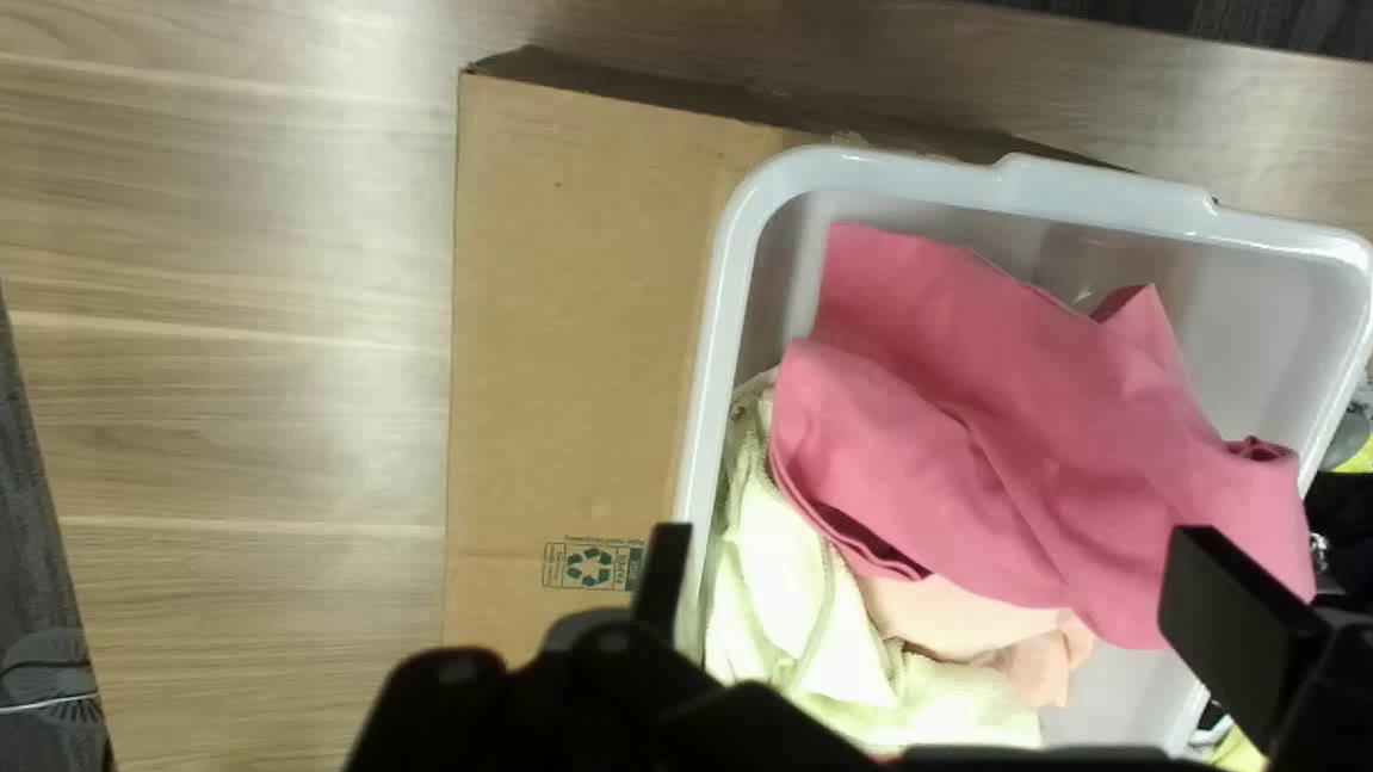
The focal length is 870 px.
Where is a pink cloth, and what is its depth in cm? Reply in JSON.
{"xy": [999, 451], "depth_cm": 34.3}
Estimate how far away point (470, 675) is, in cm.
10.5
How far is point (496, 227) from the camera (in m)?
0.379
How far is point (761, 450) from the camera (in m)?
0.374
